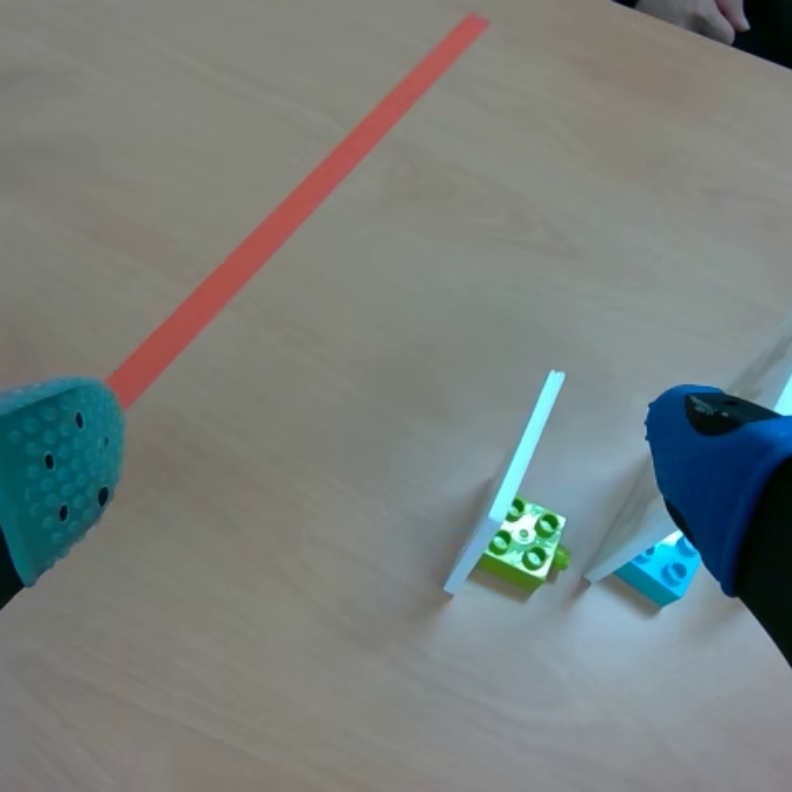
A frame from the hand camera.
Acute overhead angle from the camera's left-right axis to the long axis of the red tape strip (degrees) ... 60 degrees
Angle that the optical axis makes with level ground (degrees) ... 61 degrees
